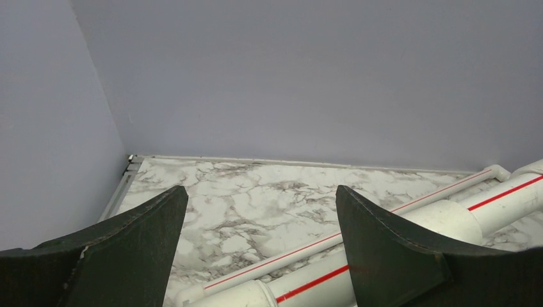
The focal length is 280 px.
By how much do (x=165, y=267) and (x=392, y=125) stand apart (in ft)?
2.259

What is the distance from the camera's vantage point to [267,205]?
648mm

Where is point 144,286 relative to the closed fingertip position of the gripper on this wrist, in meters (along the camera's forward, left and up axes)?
(-0.051, 0.039, -0.028)

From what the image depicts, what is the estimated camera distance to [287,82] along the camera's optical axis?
623 mm

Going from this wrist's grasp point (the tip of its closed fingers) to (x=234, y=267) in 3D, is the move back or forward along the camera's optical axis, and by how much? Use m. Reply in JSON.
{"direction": "forward", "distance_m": 0.379}

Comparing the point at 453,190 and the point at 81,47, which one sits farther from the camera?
the point at 453,190

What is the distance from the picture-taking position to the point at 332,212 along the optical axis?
2.136 feet

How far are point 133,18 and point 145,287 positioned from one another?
58.3cm

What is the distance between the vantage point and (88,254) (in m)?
0.068

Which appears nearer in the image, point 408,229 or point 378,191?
point 408,229

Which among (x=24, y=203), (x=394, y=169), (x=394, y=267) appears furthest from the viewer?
(x=394, y=169)

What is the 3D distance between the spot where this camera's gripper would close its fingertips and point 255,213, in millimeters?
493

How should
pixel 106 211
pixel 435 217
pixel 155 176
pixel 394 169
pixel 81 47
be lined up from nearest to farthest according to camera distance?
pixel 435 217, pixel 81 47, pixel 106 211, pixel 155 176, pixel 394 169

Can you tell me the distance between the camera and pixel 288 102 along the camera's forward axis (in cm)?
65.5

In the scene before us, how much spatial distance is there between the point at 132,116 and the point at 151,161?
126 mm

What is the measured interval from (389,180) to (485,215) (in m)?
0.619

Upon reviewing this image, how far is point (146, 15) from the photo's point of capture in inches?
20.85

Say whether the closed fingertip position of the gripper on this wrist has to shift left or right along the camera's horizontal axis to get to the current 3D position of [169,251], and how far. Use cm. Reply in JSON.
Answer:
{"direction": "left", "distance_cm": 3.9}

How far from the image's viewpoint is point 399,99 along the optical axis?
650 mm

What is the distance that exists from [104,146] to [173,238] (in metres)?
0.633

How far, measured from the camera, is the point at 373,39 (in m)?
0.559

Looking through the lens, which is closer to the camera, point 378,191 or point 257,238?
point 257,238

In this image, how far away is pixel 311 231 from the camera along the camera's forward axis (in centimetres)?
60.4

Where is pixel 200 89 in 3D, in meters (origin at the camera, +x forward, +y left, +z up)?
(0.633, 0.170, 0.155)

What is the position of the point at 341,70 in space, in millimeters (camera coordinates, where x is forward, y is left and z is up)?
(603, -147, 188)

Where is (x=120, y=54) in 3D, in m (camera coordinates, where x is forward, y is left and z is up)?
(0.579, 0.324, 0.216)

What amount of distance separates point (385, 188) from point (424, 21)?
0.395m
